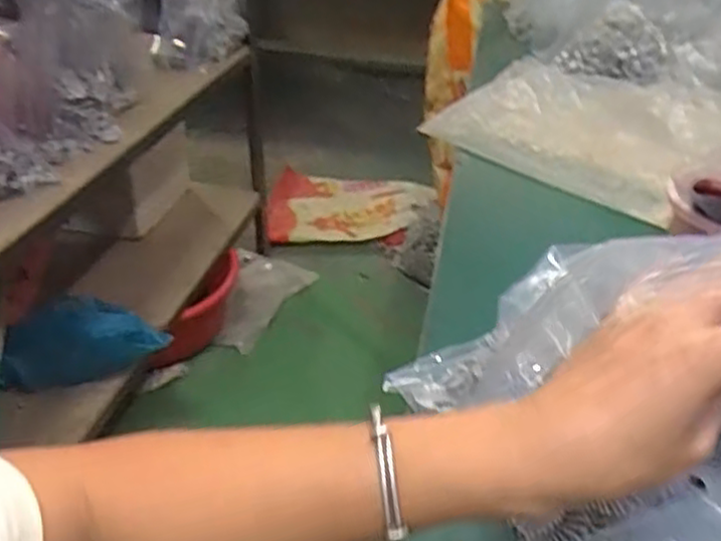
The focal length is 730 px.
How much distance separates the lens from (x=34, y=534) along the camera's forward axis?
0.893ft

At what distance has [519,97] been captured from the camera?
95.8 cm

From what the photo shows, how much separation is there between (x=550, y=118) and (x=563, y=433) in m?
0.737

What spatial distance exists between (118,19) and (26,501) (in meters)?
1.038

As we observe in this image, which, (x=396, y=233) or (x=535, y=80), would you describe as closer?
(x=535, y=80)

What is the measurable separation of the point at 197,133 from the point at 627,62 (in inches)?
59.16

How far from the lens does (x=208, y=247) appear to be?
62.28 inches

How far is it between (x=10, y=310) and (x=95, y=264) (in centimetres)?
28.8

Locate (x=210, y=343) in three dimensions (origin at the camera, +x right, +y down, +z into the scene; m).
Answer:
(-0.326, 0.159, 1.605)

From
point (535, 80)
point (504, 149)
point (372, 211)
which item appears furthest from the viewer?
point (372, 211)

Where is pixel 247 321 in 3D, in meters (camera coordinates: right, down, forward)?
(-0.249, 0.112, 1.627)

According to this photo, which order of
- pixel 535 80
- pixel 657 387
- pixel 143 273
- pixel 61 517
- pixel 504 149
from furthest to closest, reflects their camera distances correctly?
pixel 143 273 → pixel 535 80 → pixel 504 149 → pixel 61 517 → pixel 657 387

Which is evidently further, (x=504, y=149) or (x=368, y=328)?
(x=368, y=328)

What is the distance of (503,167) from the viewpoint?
833mm

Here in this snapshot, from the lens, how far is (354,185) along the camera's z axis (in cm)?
213.4

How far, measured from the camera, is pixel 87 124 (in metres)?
1.131

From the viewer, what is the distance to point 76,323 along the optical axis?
1251 mm

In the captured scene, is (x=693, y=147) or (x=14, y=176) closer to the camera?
(x=693, y=147)

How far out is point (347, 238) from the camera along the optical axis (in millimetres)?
1939

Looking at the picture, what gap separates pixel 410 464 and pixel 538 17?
113.9 centimetres

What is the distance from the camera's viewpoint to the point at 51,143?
3.549 feet

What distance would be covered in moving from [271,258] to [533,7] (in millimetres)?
910

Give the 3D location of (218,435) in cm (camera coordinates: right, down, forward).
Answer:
(-6.4, 7.5, 33.1)
